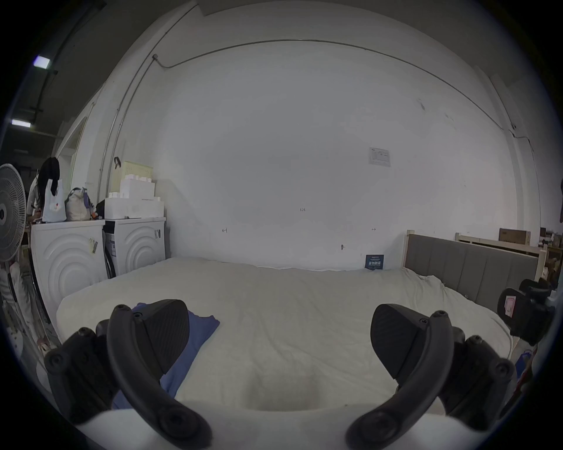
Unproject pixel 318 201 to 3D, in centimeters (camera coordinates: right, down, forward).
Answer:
(28.9, -19.3, 128.1)

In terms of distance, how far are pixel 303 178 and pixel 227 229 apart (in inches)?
29.60

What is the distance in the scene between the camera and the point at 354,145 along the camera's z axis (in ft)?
4.017

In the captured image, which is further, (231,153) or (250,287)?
(231,153)

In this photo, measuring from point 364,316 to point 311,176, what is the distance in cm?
105.0

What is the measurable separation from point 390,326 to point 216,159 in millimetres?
1564

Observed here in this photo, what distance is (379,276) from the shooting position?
3.301ft

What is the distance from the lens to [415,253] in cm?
99.9

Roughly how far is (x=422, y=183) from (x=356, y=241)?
0.907m

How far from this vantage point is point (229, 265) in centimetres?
117.3

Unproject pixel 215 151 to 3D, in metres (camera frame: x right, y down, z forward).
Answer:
(-0.595, -0.666, 1.333)

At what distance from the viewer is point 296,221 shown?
4.269ft

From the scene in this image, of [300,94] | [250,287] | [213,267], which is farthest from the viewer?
[300,94]

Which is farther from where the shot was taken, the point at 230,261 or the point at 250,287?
the point at 230,261

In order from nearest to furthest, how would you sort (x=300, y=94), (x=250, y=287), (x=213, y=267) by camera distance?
(x=250, y=287) → (x=213, y=267) → (x=300, y=94)

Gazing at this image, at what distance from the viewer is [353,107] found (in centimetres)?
119.5

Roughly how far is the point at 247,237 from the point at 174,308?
4.228ft

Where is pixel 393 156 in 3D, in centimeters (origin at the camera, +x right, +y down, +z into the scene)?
(100.7, -62.7, 119.2)

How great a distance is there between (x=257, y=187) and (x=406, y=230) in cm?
136.4

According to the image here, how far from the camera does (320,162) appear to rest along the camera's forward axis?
4.143ft

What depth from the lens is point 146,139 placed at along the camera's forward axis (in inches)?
55.13

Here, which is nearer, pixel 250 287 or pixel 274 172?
pixel 250 287

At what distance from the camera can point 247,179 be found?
1320 millimetres
